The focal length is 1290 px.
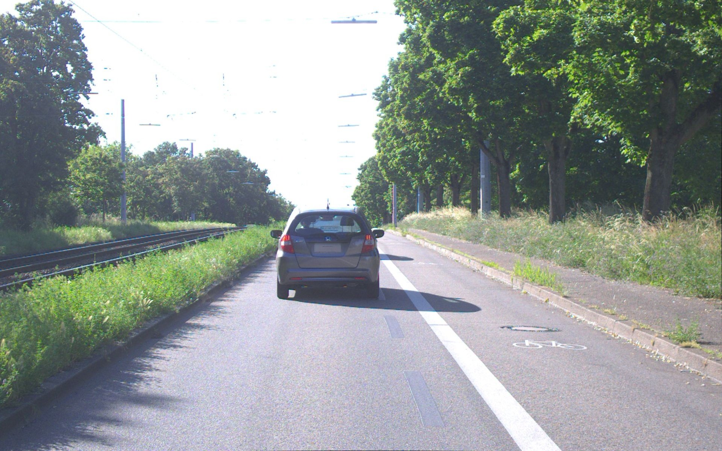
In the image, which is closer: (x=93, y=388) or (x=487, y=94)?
(x=93, y=388)

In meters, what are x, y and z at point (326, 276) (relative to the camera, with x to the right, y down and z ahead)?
(-0.49, 0.85, 19.71)

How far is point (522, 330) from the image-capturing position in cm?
1578

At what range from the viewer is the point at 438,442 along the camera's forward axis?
8232 millimetres

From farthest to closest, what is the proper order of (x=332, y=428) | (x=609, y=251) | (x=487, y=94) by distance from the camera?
1. (x=487, y=94)
2. (x=609, y=251)
3. (x=332, y=428)

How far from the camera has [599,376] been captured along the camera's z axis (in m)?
11.6

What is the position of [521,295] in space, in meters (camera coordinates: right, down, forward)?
(2.76, 1.26, 21.75)

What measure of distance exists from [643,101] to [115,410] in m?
19.9

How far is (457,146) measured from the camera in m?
61.6

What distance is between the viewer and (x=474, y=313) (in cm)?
1818

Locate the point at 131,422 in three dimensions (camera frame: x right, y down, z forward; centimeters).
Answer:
(-158, 139, 893)

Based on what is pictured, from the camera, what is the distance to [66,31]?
7263 centimetres

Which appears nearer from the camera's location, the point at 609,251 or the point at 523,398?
the point at 523,398

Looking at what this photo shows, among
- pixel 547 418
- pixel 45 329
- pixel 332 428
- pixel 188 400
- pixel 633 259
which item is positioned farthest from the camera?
pixel 633 259

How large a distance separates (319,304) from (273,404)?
952cm

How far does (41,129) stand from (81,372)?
67.4 m

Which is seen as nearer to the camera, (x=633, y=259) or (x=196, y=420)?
(x=196, y=420)

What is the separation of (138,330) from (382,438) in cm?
543

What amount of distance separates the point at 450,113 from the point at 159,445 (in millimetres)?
41730

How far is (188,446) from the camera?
26.5 feet

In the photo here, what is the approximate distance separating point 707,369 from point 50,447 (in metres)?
6.69

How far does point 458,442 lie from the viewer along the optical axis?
8.21m

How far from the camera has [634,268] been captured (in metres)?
23.3
